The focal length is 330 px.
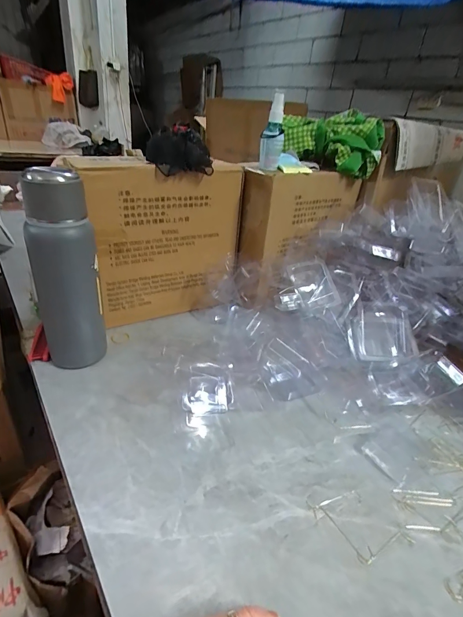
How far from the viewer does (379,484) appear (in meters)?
0.385

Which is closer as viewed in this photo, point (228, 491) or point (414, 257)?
point (228, 491)

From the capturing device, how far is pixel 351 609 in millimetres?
283

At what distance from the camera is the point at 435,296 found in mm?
635

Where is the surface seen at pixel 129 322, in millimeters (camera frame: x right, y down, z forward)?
(-191, 27, 626)

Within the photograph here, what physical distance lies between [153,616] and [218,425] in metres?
0.198

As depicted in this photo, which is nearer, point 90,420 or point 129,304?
point 90,420

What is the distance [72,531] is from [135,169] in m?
0.614

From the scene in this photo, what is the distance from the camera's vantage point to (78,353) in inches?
20.32

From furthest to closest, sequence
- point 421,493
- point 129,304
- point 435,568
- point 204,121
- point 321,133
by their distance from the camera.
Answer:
point 204,121, point 321,133, point 129,304, point 421,493, point 435,568

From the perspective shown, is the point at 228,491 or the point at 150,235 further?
the point at 150,235

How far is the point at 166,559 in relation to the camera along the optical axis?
0.985 feet

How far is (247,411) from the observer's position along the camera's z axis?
0.463 meters

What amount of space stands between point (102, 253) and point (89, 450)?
299 millimetres

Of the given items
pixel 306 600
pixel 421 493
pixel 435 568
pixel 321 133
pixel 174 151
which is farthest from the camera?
pixel 321 133

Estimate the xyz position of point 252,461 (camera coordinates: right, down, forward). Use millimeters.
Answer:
(25, 181, 395)

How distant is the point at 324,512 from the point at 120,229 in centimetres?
47.2

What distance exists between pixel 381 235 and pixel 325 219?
4.63 inches

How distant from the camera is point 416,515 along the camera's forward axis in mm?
358

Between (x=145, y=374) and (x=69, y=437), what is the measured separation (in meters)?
0.133

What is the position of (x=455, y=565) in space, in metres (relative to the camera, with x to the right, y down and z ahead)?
(0.215, 0.247, 0.319)

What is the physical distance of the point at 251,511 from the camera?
1.133 ft

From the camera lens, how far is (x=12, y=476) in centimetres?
71.0
